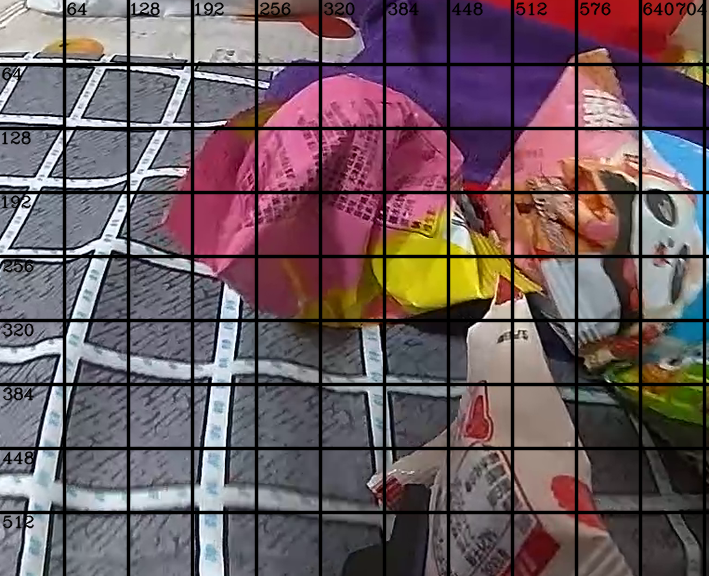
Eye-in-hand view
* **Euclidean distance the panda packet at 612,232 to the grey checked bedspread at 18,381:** 15cm
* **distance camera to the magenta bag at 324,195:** 13cm
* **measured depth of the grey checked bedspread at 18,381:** 13cm
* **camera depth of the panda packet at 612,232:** 12cm
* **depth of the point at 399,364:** 16cm
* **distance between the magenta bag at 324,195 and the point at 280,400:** 5cm
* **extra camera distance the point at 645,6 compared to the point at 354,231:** 21cm
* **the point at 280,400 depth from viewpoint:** 14cm
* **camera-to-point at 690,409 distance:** 13cm
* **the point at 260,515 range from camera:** 12cm
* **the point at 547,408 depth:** 8cm
